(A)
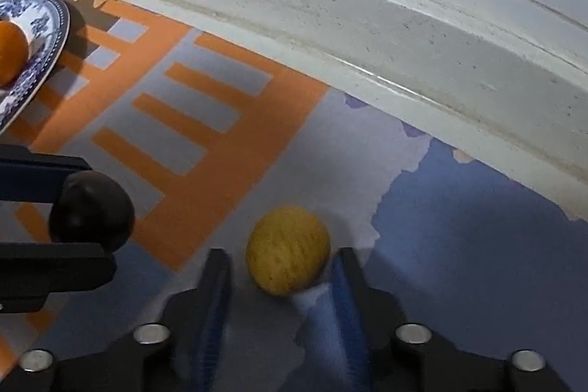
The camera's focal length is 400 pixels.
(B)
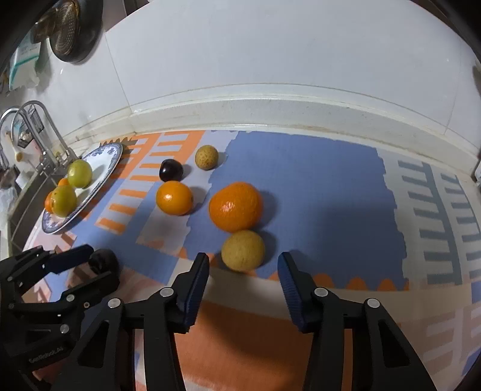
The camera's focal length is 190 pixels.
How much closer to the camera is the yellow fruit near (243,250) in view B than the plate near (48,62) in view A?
0.071 m
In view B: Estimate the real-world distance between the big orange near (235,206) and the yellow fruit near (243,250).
approx. 0.030 m
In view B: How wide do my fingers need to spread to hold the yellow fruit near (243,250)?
approx. 0.029 m
